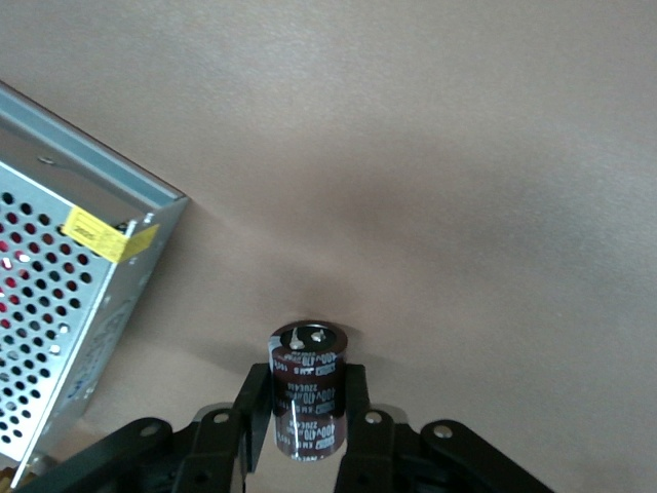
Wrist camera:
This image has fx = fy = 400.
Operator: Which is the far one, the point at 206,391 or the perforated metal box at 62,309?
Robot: The point at 206,391, by depth.
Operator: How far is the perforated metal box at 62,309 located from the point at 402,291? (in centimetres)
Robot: Just about 12 cm.
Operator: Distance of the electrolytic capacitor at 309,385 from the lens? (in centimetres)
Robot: I'd estimate 14 cm.
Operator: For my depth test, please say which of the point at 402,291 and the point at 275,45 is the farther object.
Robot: It would be the point at 402,291.
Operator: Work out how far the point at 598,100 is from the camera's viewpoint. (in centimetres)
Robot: Close to 13 cm.
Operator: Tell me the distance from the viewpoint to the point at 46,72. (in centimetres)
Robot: Its depth is about 14 cm.
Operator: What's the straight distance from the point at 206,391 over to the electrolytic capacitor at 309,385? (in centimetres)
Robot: About 6 cm.
